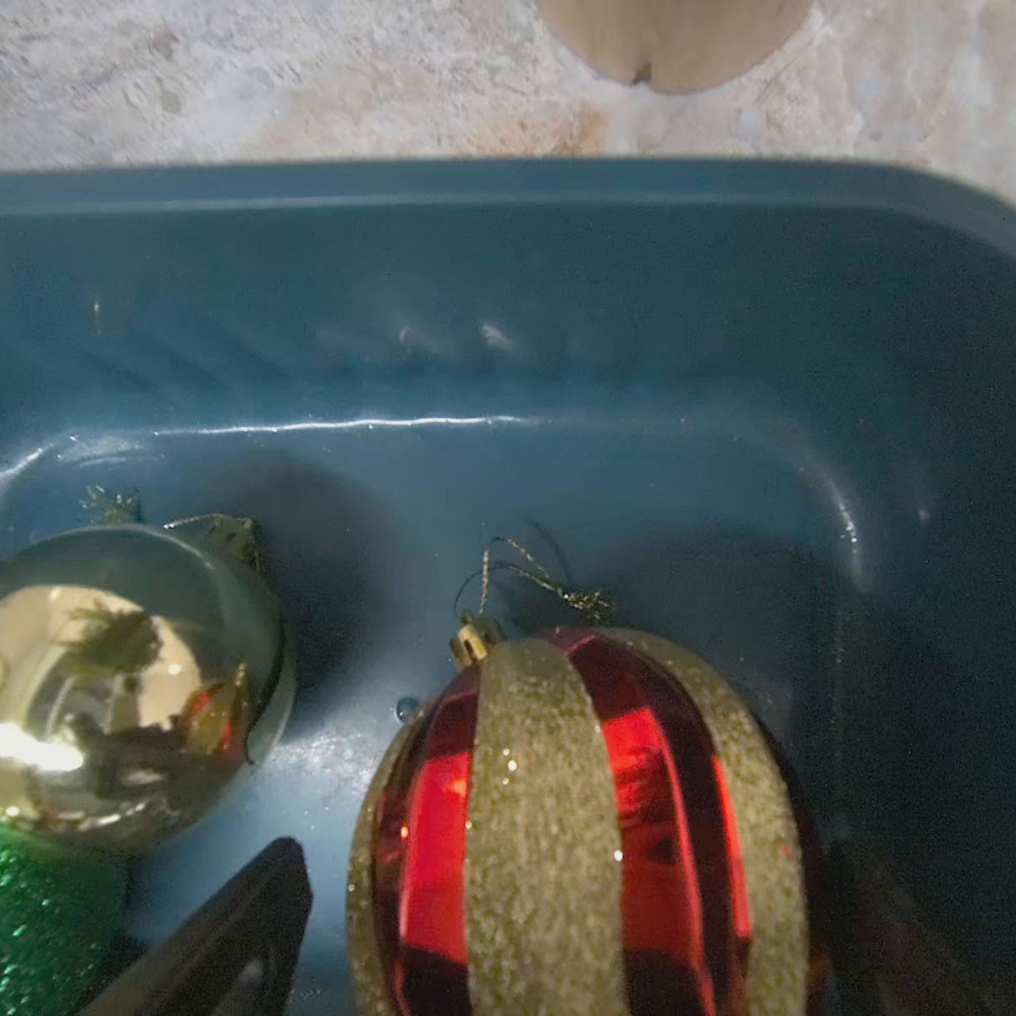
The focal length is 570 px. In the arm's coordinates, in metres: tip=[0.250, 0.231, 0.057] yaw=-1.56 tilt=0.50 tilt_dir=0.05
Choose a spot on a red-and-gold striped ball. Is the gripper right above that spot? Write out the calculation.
Red-and-gold striped ball: at (579, 848)
Going straight down, the gripper lands at: (566, 863)
Error right in the image ≈ 0.002 m
Error up in the image ≈ 0.012 m
Image right, in the arm's axes = (cos(yaw), sin(yaw)) = (cos(-1.56), sin(-1.56)) = (0.011, -1.000)
Image up, in the arm's axes = (-sin(yaw), cos(yaw)) = (1.000, 0.011)
Move = error right × image right + error up × image up = 0.002 × (0.011, -1.000) + 0.012 × (1.000, 0.011) = (0.012, -0.002) m
New position = tip + move = (0.250, 0.231) + (0.012, -0.002) = (0.262, 0.229) m
Distance to move = √(0.012² + (-0.002)²) = 0.012 m
Lined up (within 0.02 m)? 0.012 < 0.02, so yes
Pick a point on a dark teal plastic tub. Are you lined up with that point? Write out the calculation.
Dark teal plastic tub: at (833, 417)
Going straight down, the gripper lands at: (566, 863)
Error right in the image ≈ 0.057 m
Error up in the image ≈ 0.076 m
Image right, in the arm's axes = (cos(yaw), sin(yaw)) = (cos(-1.56), sin(-1.56)) = (0.011, -1.000)
Image up, in the arm's axes = (-sin(yaw), cos(yaw)) = (1.000, 0.011)
Move = error right × image right + error up × image up = 0.057 × (0.011, -1.000) + 0.076 × (1.000, 0.011) = (0.077, -0.056) m
New position = tip + move = (0.250, 0.231) + (0.077, -0.056) = (0.327, 0.175) m
Distance to move = √(0.077² + (-0.056)²) = 0.095 m
Lined up (within 0.02 m)? 0.095 ≥ 0.02, so no
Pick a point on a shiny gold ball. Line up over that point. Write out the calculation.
Shiny gold ball: at (99, 696)
Going straight down, the gripper lands at: (566, 863)
Error right in the image ≈ -0.081 m
Error up in the image ≈ 0.025 m
Image right, in the arm's axes = (cos(yaw), sin(yaw)) = (cos(-1.56), sin(-1.56)) = (0.011, -1.000)
Image up, in the arm's axes = (-sin(yaw), cos(yaw)) = (1.000, 0.011)
Move = error right × image right + error up × image up = -0.081 × (0.011, -1.000) + 0.025 × (1.000, 0.011) = (0.024, 0.081) m
New position = tip + move = (0.250, 0.231) + (0.024, 0.081) = (0.274, 0.312) m
Distance to move = √(0.024² + 0.081²) = 0.084 m
Lined up already (within 0.02 m)? 0.084 ≥ 0.02, so no
